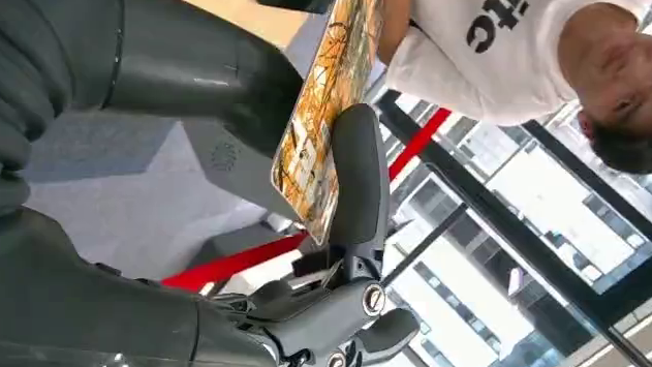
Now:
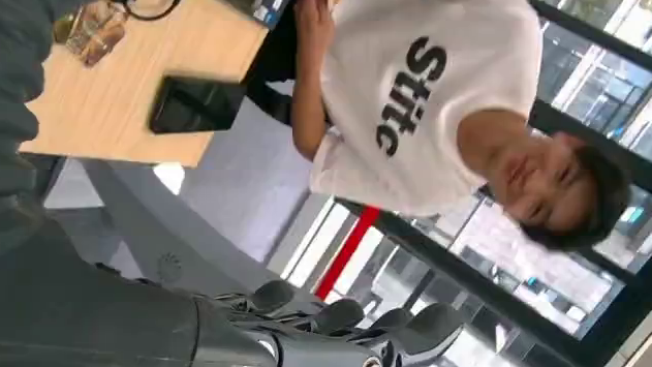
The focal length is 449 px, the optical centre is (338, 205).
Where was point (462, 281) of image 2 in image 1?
[487, 221]
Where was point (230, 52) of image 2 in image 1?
out of view
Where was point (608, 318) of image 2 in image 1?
[629, 279]
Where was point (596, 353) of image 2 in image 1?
[609, 309]
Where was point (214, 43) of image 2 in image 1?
out of view
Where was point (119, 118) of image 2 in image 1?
out of view
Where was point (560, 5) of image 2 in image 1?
out of view
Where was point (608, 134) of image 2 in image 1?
out of view
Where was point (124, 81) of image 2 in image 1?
out of view
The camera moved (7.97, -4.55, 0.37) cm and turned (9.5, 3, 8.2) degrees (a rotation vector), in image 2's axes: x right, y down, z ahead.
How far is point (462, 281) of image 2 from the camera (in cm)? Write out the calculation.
In image 1: (487, 221)
Lens distortion: small
Without the rotation = (487, 221) rotated by (-9.5, -3, -8.2) degrees = (470, 276)
Parallax in x = 470 - 462 = 8 px, too small to triangulate
Depth ~ 347.4 cm
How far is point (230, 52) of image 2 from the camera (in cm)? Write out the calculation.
In image 1: out of view, so can't triangulate
Depth ~ 61.2 cm
